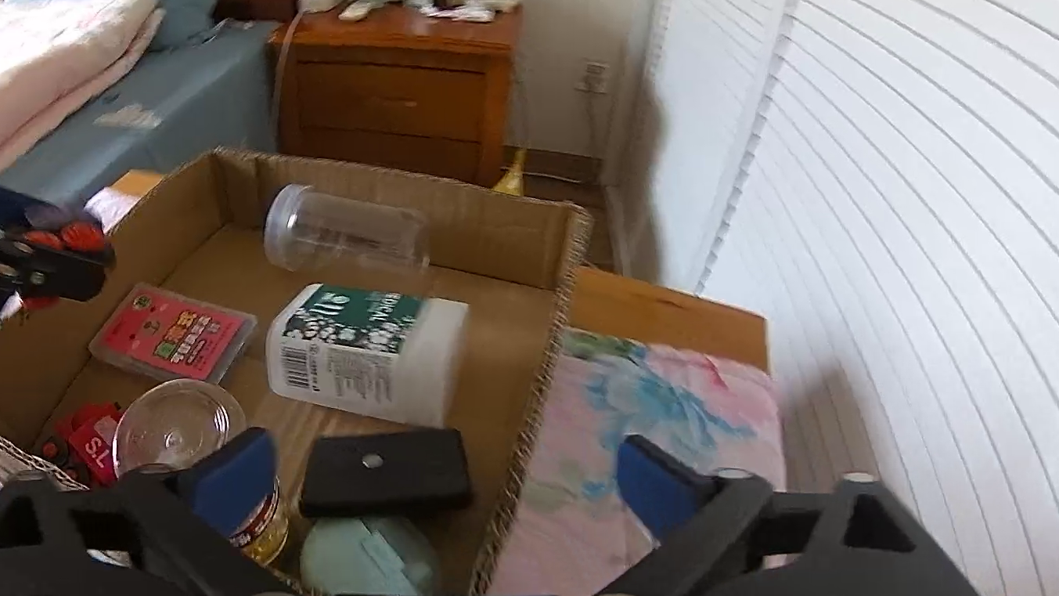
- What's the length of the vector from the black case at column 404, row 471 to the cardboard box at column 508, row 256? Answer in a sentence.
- A string stretched from the black case at column 404, row 471 to the cardboard box at column 508, row 256 would measure 166 mm.
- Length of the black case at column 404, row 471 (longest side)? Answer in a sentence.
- Measured along its longest side, the black case at column 404, row 471 is about 65 mm.
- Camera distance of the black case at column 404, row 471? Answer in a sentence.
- The camera depth at the black case at column 404, row 471 is 224 mm.
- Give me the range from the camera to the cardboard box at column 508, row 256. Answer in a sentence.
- Seen from the camera, the cardboard box at column 508, row 256 lies at a depth of 349 mm.
